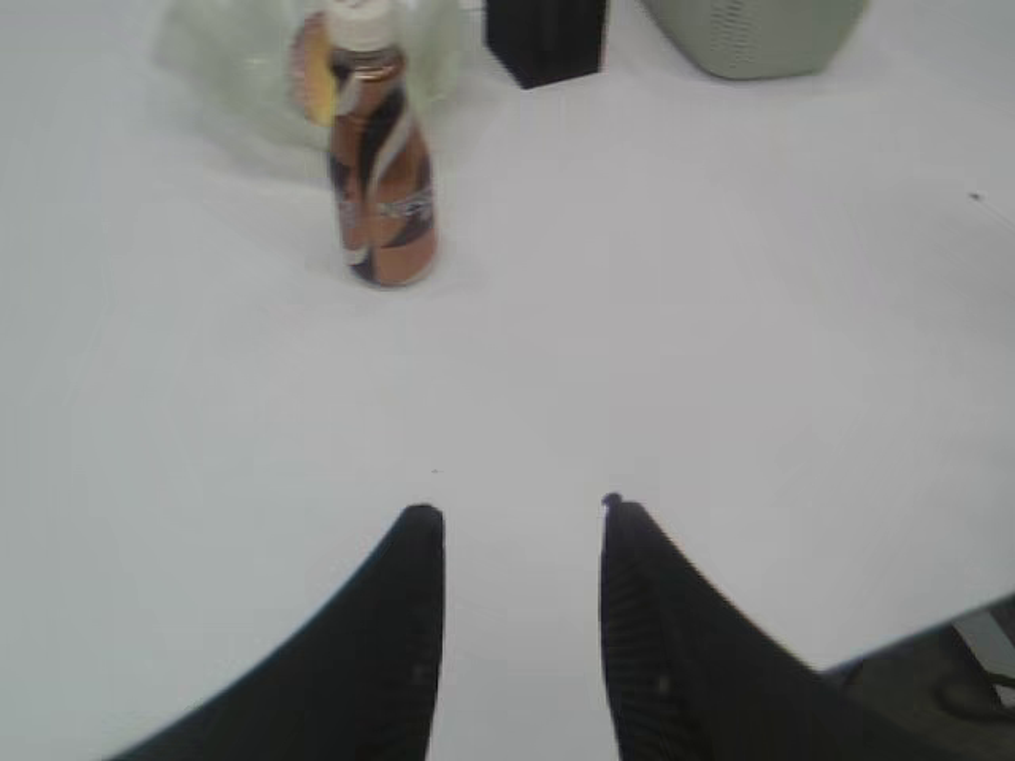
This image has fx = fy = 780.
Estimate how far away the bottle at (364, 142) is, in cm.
41.1
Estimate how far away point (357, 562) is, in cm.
36.6
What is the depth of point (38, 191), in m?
0.51
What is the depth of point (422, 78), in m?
0.59
